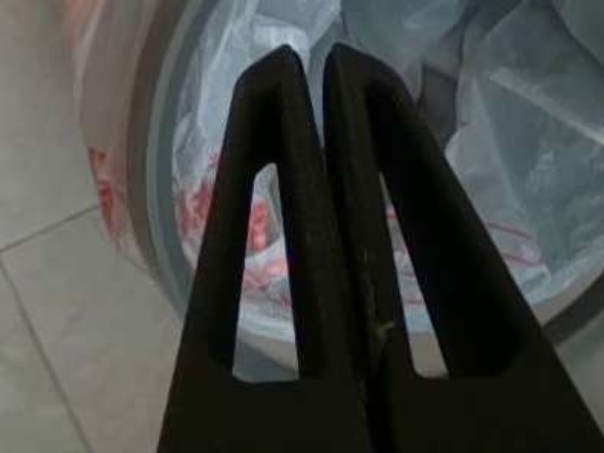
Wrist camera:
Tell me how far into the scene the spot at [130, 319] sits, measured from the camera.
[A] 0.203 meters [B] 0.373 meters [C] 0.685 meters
C
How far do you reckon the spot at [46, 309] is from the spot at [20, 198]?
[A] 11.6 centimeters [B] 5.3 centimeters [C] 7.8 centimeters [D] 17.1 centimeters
C
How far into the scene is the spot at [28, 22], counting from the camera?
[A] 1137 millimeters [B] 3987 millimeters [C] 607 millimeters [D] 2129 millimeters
C
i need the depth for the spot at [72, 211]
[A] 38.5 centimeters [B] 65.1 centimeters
B
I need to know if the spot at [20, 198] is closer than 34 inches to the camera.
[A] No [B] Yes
B
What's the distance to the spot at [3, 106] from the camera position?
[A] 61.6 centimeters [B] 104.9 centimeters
A
